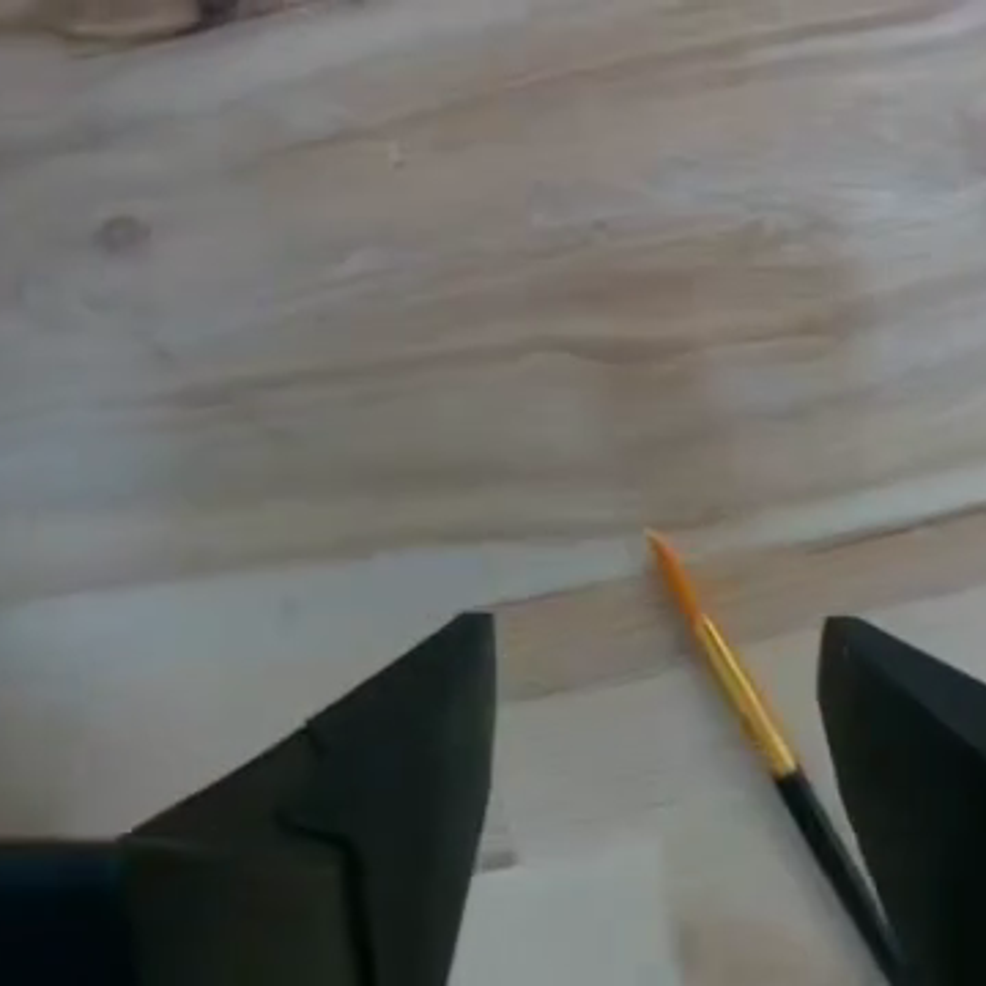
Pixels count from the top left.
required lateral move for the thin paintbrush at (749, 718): Right
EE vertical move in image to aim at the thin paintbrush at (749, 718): Down
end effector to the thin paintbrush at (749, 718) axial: 2.0 centimetres
